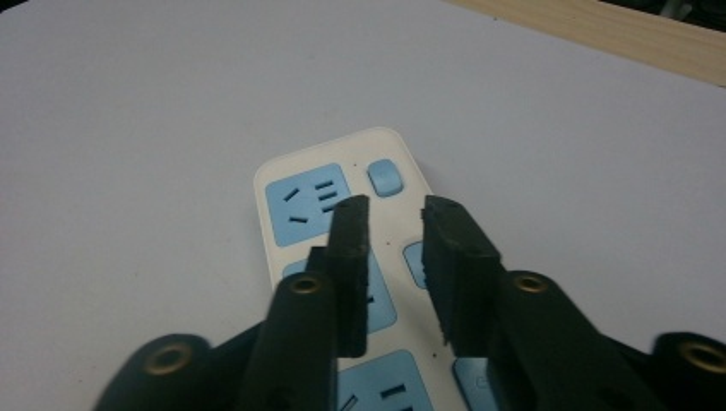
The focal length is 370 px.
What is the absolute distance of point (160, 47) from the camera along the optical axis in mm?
297

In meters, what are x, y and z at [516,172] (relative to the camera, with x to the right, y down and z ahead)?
(0.077, -0.017, 0.184)

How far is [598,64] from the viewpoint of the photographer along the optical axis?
22.2 centimetres

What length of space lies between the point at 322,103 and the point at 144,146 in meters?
0.114

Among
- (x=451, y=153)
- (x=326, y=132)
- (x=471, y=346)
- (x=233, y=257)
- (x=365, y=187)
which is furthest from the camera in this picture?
(x=326, y=132)

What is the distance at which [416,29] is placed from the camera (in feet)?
0.873

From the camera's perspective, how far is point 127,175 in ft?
0.709

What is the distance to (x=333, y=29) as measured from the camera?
279mm

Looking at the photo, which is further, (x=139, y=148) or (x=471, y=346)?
(x=139, y=148)

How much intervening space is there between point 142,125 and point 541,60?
259 millimetres

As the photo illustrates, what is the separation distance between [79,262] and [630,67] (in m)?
0.321

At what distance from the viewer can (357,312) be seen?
7.8 centimetres

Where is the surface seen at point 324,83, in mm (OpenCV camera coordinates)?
(-24, -81, 244)

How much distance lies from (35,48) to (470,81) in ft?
1.210

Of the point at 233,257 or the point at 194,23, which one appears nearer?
the point at 233,257

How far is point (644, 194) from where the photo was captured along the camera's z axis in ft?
0.553

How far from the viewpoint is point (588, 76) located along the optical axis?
21.7 centimetres

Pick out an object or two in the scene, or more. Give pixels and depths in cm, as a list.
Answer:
- strip [310,206]: 15.2 cm
- small blue switch [386,177]: 15.4 cm
